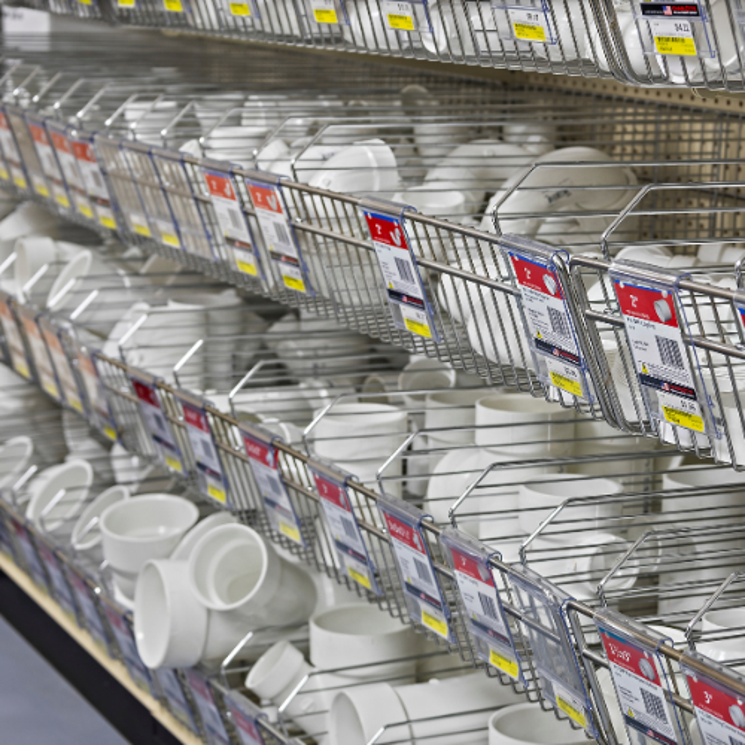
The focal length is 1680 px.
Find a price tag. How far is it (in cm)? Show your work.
Pixel: (660, 353)
Edge pixels: (625, 267), (695, 431)
Size in the image = sqrt((695 - 625)^2 + (431 - 267)^2) = 178 px
Real size ≈ 11.0 cm
Depth = focal length * real size / size in the image = 1680 * 11.0 / 178 = 103.8 cm
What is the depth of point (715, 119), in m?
1.417
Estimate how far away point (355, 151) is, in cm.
140.4
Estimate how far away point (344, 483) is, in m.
1.339
